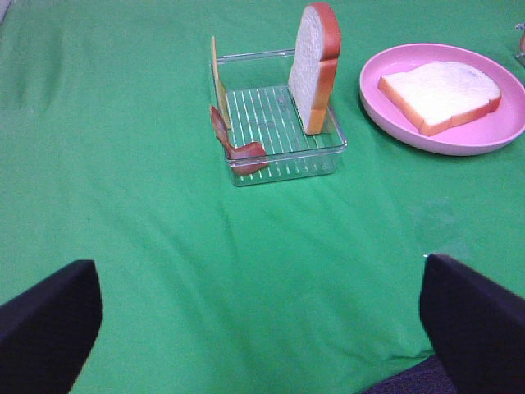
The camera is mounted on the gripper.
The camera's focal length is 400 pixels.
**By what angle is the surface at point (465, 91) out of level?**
2°

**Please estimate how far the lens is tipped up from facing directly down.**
37°

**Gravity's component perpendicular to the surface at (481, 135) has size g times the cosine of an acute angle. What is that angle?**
1°

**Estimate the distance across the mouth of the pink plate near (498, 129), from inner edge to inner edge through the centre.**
20 centimeters

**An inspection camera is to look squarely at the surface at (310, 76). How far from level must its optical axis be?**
6°

